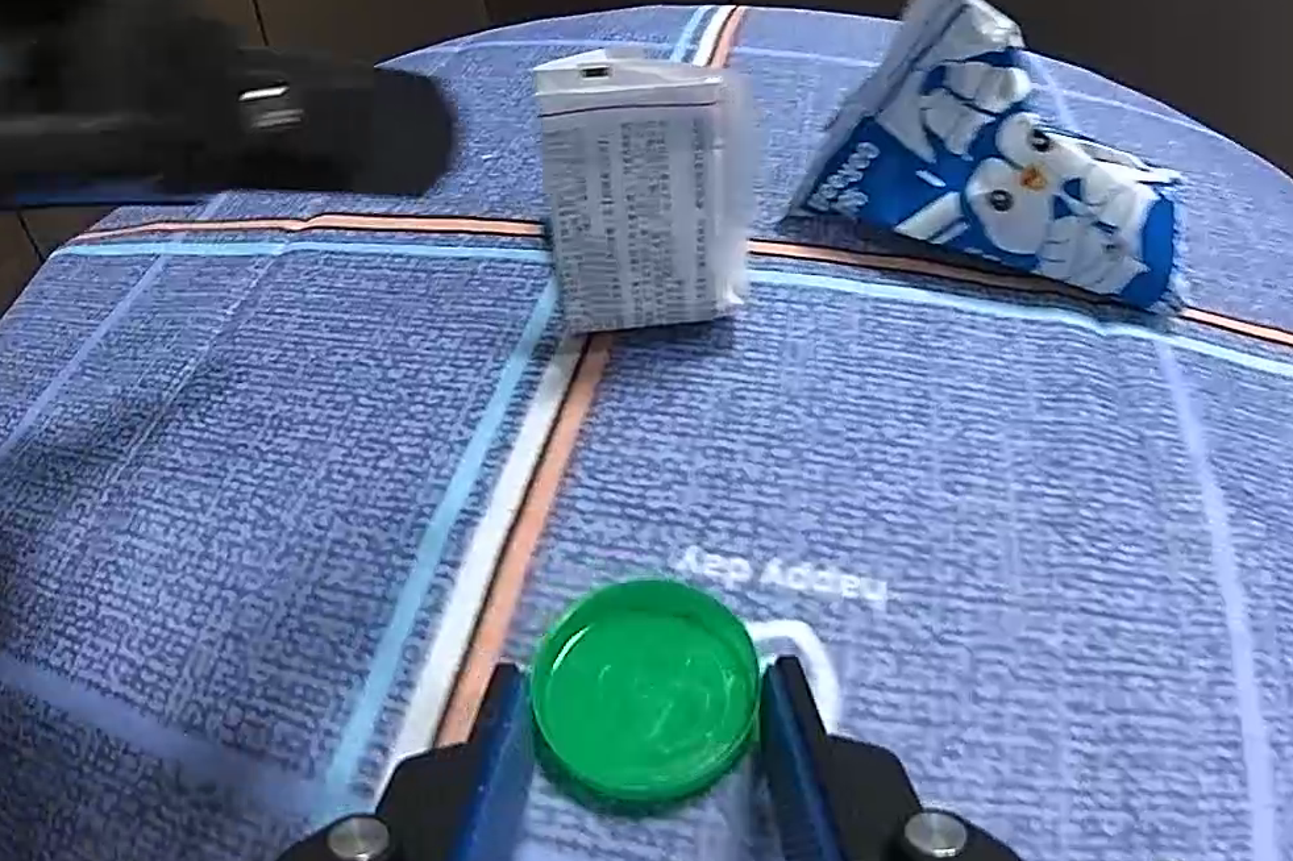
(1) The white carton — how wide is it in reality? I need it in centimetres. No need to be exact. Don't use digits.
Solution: four centimetres
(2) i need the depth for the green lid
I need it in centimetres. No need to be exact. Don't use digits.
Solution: thirteen centimetres
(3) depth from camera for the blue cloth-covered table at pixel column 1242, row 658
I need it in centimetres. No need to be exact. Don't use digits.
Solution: thirteen centimetres
